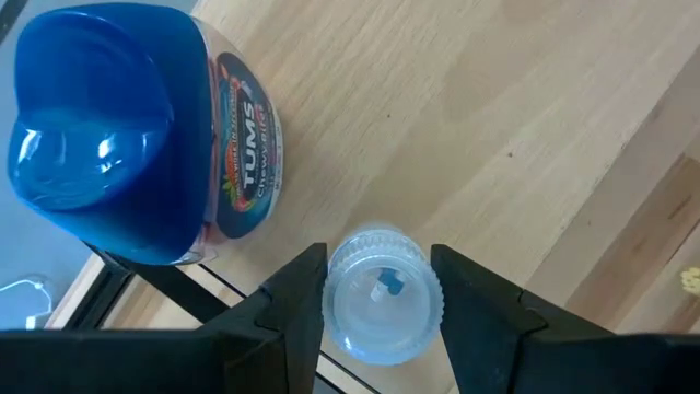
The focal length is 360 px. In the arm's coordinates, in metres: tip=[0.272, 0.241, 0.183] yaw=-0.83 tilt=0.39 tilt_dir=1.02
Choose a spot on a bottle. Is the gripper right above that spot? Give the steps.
Bottle: at (144, 157)
Where the gripper would land: (384, 261)
Gap right in the image ≈ -0.049 m
Gap up in the image ≈ 0.027 m
Image right, in the arm's axes = (cos(yaw), sin(yaw)) = (cos(-0.83), sin(-0.83)) = (0.675, -0.738)
Image up, in the arm's axes = (-sin(yaw), cos(yaw)) = (0.738, 0.675)
Move = gap right × image right + gap up × image up = -0.049 × (0.675, -0.738) + 0.027 × (0.738, 0.675) = (-0.013, 0.054) m
Goal = tip + move = (0.272, 0.241) + (-0.013, 0.054) = (0.259, 0.295) m
Distance to move = √((-0.013)² + 0.054²) = 0.056 m
Lined up (within 0.02 m)? 0.056 ≥ 0.02, so no
